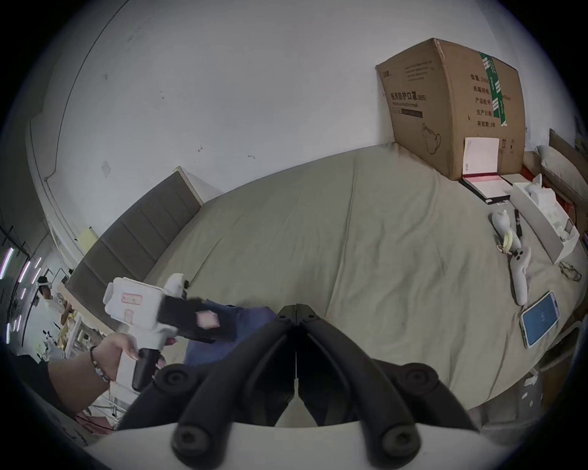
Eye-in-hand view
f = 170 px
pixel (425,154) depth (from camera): 56.2 cm.
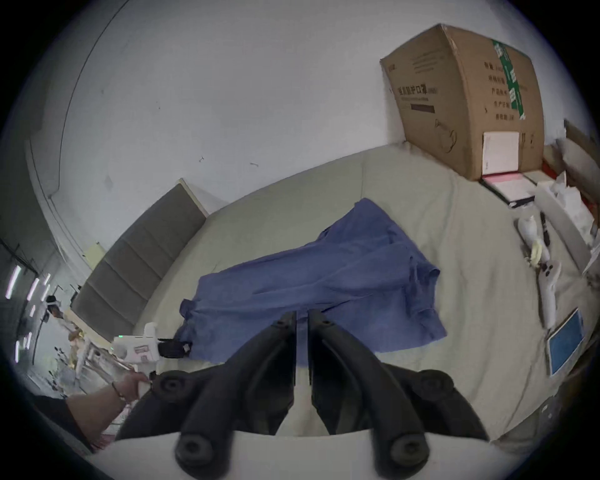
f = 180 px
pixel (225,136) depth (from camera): 92.2 cm.
